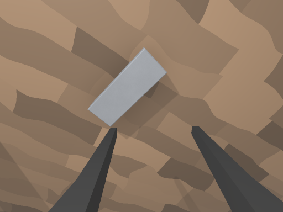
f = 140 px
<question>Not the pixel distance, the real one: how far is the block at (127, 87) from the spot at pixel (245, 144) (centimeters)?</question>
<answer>24.5 cm</answer>
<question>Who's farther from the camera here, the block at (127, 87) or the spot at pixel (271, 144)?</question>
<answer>the spot at pixel (271, 144)</answer>
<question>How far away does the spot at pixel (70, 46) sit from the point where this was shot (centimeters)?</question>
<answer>18.8 cm</answer>
